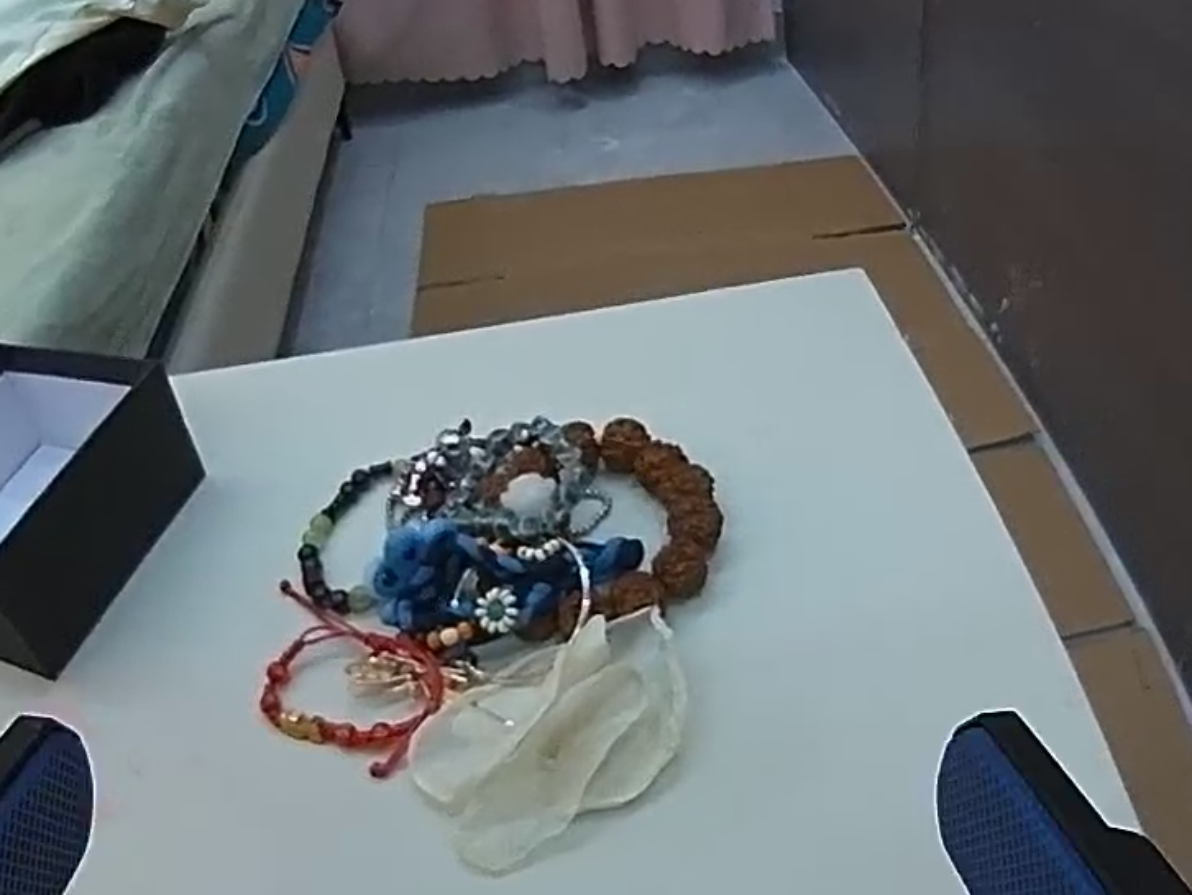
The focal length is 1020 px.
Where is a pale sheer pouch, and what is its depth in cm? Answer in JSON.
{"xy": [582, 752], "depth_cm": 26.9}
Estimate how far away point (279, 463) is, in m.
0.400
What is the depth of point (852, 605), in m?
0.298
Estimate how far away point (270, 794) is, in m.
0.282
